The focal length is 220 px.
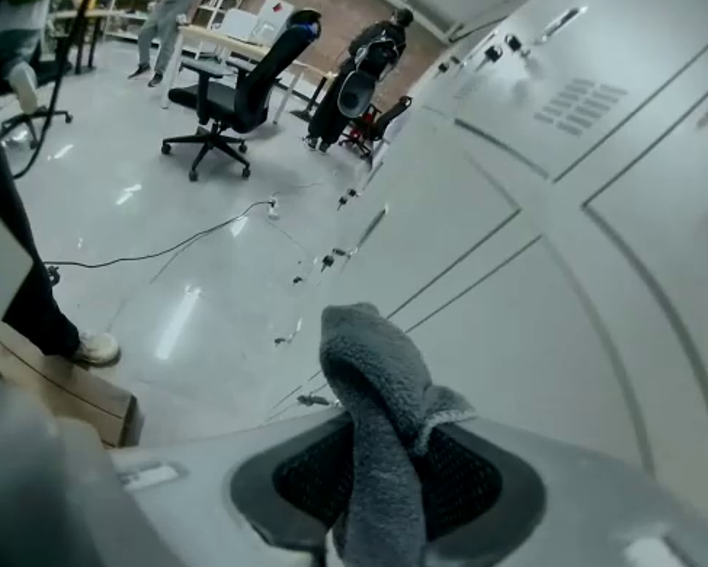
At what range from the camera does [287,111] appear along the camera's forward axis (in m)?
2.867

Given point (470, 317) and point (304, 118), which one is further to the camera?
point (304, 118)

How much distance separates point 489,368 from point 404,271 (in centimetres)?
14.6

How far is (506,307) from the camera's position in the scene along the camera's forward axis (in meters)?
0.109

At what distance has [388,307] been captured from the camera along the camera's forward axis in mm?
236

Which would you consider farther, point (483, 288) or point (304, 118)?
point (304, 118)

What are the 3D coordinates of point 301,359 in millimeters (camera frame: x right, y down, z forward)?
(-124, 174, 489)

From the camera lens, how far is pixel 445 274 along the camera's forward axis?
172 millimetres

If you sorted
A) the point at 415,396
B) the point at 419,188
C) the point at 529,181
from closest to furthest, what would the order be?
1. the point at 415,396
2. the point at 529,181
3. the point at 419,188

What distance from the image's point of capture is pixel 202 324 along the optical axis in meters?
0.824

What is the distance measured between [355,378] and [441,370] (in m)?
0.080

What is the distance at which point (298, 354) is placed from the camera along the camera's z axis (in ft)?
1.748

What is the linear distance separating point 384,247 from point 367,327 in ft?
0.760

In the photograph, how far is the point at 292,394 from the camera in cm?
45.6

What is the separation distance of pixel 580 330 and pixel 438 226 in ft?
0.539

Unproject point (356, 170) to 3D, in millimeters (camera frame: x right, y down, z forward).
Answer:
(7, -1459, 2697)

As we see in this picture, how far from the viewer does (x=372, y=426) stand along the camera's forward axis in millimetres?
78

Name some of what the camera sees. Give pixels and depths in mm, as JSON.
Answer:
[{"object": "grey cloth", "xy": [378, 464], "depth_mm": 70}]
